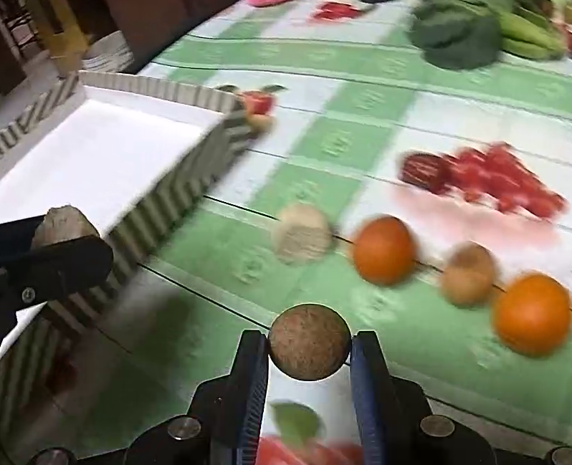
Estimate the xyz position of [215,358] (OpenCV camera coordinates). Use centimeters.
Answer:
(-3.3, 5.8, 19.7)

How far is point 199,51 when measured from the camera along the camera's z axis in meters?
0.44

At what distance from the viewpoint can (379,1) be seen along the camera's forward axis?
41.5 centimetres

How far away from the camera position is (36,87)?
9.364ft

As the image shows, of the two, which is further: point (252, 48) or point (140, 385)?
point (252, 48)

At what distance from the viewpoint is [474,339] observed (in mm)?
172

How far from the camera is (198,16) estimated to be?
1.611 ft

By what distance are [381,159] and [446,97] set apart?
78mm

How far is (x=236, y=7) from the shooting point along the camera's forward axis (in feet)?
1.66

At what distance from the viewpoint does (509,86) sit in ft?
0.90

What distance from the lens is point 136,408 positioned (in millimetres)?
189

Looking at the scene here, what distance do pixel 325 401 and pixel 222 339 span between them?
0.06m

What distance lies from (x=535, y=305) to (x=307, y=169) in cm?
16.1

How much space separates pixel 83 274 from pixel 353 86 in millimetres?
245

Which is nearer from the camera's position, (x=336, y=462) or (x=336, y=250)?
(x=336, y=462)

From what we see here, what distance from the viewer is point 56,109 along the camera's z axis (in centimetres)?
37.6

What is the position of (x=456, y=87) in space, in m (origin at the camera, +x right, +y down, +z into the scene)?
(0.121, -0.103, 0.286)

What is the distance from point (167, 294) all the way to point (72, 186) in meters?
0.15

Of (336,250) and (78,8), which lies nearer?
(336,250)

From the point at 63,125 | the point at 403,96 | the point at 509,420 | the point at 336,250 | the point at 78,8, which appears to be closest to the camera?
the point at 509,420

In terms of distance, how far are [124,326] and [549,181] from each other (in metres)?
0.25

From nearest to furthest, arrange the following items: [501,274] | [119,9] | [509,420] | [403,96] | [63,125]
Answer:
[509,420]
[501,274]
[403,96]
[63,125]
[119,9]

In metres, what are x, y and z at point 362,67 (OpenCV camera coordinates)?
(0.060, -0.131, 0.330)
